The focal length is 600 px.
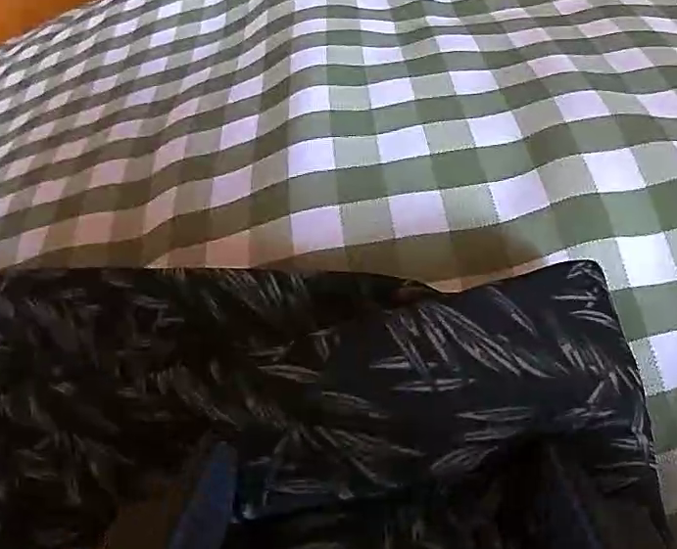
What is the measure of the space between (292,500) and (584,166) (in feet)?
0.385

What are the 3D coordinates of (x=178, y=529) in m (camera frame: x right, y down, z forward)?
(-0.025, 0.039, 0.084)

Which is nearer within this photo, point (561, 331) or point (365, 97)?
point (561, 331)

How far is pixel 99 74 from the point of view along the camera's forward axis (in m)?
0.288

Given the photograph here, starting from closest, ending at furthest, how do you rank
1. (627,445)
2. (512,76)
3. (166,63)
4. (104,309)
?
(627,445)
(104,309)
(512,76)
(166,63)

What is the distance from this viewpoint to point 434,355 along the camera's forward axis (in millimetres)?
116

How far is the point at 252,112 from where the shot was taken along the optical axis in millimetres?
216

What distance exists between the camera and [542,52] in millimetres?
199

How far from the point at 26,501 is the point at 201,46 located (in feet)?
0.718

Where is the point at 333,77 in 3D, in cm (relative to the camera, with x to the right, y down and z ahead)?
(-0.2, -7.1, 21.1)

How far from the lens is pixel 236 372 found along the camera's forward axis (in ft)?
0.425

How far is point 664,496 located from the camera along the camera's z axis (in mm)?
102

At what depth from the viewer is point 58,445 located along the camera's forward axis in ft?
0.447

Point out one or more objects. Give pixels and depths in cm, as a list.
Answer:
- pants [149,374]: 14.0 cm

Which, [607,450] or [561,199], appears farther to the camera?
[561,199]

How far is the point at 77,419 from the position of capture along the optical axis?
0.140 meters

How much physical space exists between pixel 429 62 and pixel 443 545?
166 millimetres

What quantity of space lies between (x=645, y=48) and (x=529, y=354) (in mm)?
146
